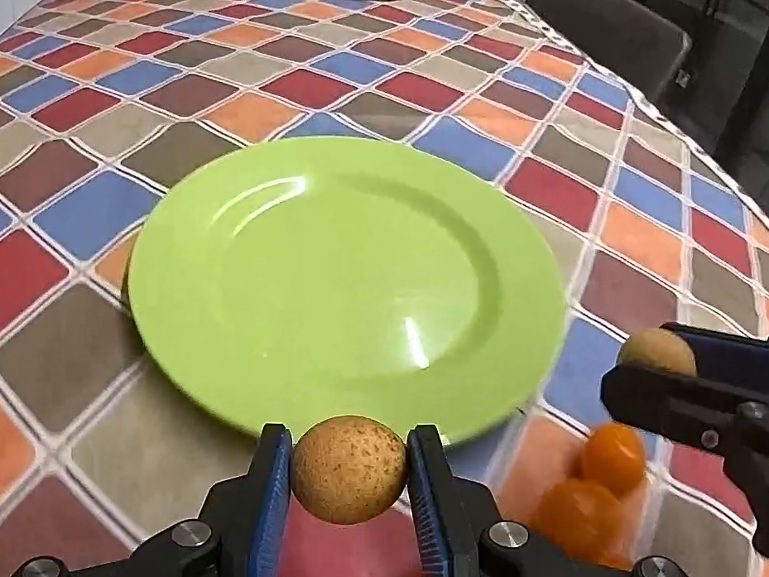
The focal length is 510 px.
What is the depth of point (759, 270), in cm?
33.2
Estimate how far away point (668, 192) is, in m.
0.386
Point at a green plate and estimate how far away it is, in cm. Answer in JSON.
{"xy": [310, 280], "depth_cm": 25.8}
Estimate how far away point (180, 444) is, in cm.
19.5
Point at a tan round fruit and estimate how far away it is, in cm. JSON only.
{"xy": [347, 466], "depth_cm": 10.7}
